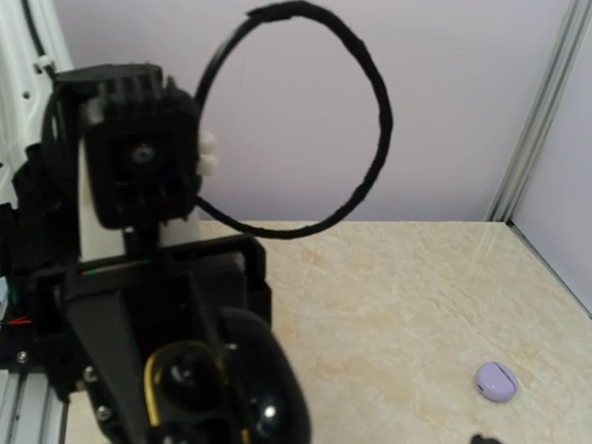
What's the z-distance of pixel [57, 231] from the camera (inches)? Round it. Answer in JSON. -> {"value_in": 11}
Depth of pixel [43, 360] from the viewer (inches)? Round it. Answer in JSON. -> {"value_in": 7}
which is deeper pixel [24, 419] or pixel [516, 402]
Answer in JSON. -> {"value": "pixel [516, 402]"}
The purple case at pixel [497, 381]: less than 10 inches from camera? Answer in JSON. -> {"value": false}
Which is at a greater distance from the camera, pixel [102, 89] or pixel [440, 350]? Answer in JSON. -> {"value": "pixel [440, 350]"}
